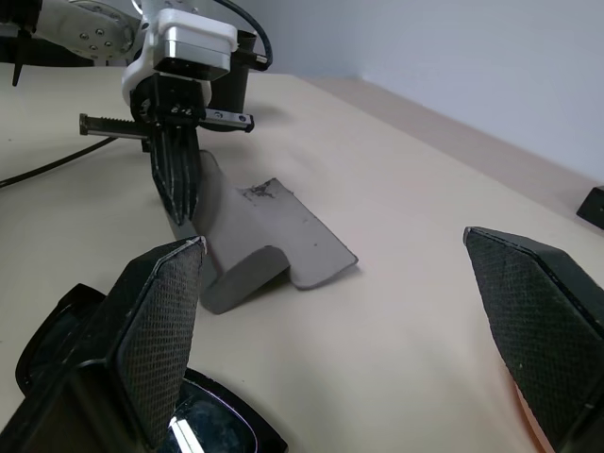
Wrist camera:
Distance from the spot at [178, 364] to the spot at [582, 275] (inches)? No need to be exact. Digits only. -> 3
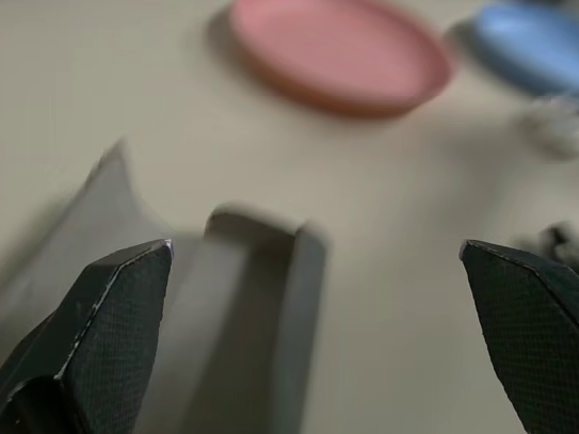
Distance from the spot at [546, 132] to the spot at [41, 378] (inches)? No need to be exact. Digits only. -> 16
